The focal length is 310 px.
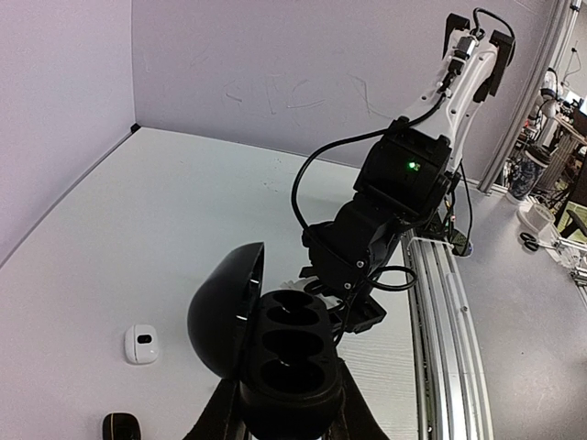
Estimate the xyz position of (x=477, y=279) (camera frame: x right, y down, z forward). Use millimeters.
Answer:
(384, 129, 534)

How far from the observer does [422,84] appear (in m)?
0.671

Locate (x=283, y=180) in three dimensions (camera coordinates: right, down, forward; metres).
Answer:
(-0.002, -0.078, 0.702)

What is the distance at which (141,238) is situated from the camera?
50.9 cm

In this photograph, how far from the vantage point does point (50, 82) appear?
45.7cm

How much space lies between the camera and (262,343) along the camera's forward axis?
0.260 feet

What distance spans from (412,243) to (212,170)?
1.511 feet

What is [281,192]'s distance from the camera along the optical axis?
2.185ft

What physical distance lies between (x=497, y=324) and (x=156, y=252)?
0.615 meters

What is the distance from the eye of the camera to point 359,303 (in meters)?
0.333

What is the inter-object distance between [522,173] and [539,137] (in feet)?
6.893

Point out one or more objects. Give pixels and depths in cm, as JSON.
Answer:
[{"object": "black charging case", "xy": [292, 371], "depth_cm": 7.3}]

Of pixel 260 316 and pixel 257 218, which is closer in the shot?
pixel 260 316

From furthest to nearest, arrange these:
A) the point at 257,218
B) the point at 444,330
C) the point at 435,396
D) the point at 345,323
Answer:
the point at 257,218 > the point at 444,330 > the point at 435,396 > the point at 345,323

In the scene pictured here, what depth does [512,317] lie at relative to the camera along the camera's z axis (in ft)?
1.525

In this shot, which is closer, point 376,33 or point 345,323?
point 345,323

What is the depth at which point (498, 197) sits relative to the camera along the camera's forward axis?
80.4 cm

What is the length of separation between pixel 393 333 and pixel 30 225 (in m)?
0.704
